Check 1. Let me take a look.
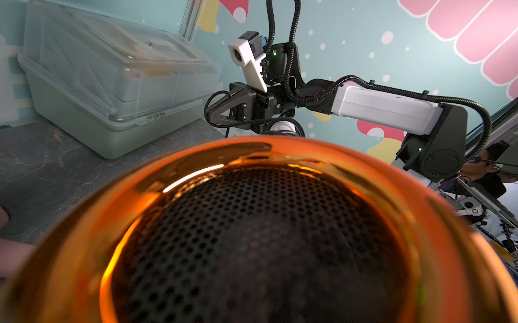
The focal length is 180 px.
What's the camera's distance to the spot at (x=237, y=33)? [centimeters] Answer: 63.3 cm
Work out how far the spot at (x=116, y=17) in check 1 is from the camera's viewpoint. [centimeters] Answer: 42.0 cm
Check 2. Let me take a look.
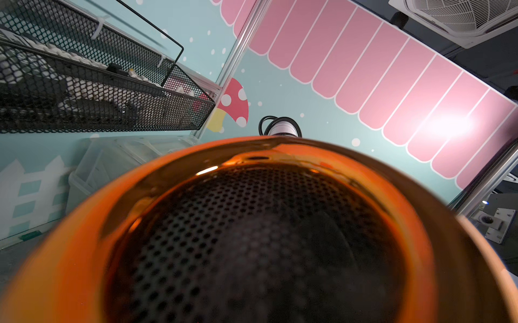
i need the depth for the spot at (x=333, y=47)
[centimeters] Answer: 67.5 cm
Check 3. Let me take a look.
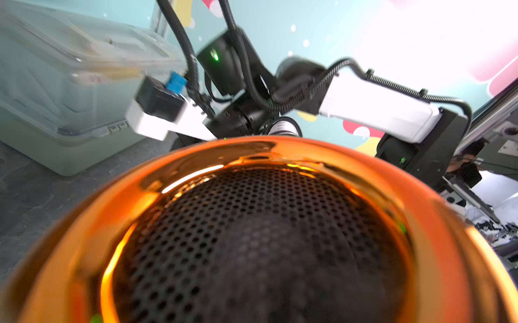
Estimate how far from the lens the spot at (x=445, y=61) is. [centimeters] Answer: 51.6 cm
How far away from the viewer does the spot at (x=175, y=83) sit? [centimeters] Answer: 15.8 cm
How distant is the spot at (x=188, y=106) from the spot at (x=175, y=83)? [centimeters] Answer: 2.1 cm
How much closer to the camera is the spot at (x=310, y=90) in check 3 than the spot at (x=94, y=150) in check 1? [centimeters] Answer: 14.9 cm
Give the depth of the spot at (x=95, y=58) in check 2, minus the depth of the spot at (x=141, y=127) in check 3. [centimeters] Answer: 16.0 cm
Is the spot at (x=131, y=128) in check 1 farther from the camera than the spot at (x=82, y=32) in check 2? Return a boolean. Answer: true
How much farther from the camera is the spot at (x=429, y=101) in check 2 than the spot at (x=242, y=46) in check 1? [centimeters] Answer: 37.5 cm
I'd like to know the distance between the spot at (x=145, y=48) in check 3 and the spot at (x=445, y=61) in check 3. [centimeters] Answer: 82.5 cm
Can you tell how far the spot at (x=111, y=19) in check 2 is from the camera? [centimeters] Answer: 33.5 cm
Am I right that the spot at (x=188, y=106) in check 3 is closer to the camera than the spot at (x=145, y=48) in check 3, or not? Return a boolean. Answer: true
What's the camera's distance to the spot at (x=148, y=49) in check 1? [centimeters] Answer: 40.0 cm
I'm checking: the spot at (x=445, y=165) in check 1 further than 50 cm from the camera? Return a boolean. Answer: false
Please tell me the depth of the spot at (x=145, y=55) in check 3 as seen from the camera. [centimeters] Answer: 43.3 cm
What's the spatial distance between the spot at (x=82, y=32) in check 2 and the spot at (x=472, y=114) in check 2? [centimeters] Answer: 106.1 cm
